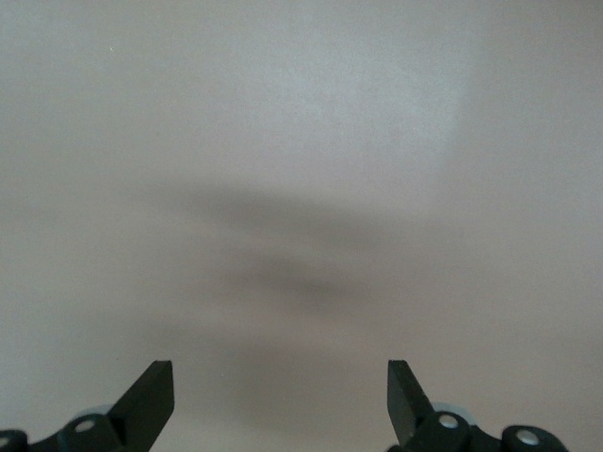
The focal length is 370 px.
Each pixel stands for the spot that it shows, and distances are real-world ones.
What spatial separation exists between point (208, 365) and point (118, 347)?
0.121m

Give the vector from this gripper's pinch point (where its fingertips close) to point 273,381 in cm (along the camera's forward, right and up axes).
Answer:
(31.2, -3.0, -13.6)

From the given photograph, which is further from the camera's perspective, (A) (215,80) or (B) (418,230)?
(B) (418,230)

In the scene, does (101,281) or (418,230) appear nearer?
(418,230)

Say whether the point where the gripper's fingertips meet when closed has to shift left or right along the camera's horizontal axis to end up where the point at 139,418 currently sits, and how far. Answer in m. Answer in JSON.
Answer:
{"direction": "left", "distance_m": 0.044}

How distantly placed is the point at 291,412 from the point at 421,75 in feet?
1.457

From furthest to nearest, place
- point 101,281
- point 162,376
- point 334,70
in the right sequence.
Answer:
point 101,281 → point 334,70 → point 162,376

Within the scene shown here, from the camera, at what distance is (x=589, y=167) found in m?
0.402

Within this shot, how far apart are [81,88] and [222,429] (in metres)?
0.462

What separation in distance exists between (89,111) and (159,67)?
96 mm

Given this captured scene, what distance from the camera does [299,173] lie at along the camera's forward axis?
41.5 cm

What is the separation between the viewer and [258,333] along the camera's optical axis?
0.461 meters

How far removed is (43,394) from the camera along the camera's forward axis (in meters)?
0.494

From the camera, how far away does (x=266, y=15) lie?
0.380 m

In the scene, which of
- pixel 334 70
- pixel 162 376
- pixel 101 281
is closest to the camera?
pixel 162 376

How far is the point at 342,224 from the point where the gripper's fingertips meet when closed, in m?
0.276

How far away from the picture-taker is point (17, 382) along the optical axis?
491 millimetres

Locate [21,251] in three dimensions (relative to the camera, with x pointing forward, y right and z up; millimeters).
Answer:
(449, -352, -27)

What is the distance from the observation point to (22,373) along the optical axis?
487 millimetres

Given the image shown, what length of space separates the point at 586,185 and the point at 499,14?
210mm

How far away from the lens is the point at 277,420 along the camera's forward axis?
0.489m

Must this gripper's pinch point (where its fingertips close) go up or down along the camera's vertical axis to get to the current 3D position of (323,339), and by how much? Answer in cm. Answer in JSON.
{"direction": "down", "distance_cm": 7.6}

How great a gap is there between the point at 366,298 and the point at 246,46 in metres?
0.316

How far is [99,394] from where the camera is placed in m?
0.491

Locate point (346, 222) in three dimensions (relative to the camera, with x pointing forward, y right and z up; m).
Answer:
(0.426, 0.049, 0.009)

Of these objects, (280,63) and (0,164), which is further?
(0,164)

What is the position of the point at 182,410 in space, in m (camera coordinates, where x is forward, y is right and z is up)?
(0.491, -0.166, -0.244)
